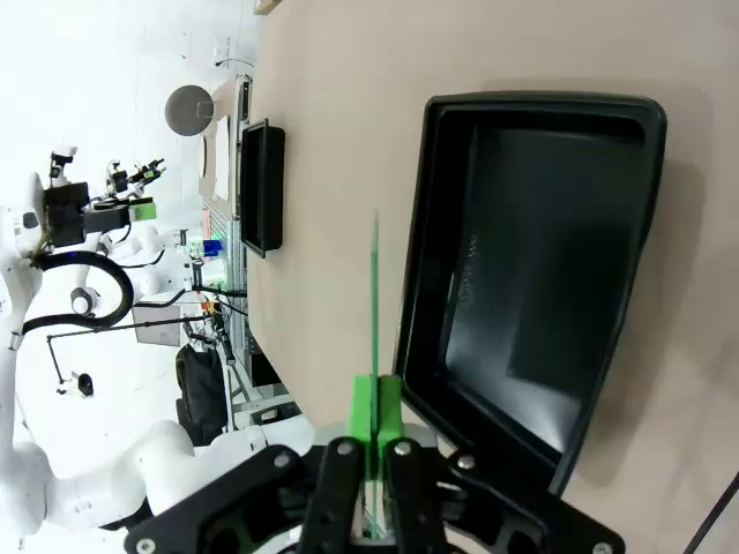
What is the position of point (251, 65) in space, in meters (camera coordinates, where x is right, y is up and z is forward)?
(-0.935, 1.756, 2.847)

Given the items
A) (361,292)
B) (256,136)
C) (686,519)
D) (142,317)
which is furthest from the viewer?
(142,317)

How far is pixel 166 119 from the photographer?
1653 mm

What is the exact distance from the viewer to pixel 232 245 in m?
1.667

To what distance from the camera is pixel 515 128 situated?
20.0cm

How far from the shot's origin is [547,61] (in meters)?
0.176

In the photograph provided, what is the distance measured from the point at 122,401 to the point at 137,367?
0.328 m

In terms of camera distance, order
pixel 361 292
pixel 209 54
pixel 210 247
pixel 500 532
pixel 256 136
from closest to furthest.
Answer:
pixel 500 532 < pixel 361 292 < pixel 256 136 < pixel 210 247 < pixel 209 54

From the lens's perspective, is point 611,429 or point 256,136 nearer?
point 611,429

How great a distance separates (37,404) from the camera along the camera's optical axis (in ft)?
7.780

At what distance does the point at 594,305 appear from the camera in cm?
17.2

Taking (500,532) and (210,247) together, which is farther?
(210,247)

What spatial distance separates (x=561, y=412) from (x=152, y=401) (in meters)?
3.320

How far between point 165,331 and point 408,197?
287.8cm

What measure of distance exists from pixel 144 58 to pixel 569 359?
329.9 centimetres

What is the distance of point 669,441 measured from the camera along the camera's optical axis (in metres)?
0.137

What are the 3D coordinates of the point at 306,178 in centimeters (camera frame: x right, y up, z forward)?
(-7.3, 12.7, 46.5)

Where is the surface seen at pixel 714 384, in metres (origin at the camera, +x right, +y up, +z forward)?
(0.138, -0.039, 0.120)

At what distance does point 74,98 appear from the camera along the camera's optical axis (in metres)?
2.197

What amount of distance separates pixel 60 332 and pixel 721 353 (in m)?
3.174

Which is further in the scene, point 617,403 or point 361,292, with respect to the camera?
point 361,292

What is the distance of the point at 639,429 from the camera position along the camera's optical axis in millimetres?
152

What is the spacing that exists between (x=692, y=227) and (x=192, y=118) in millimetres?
2011
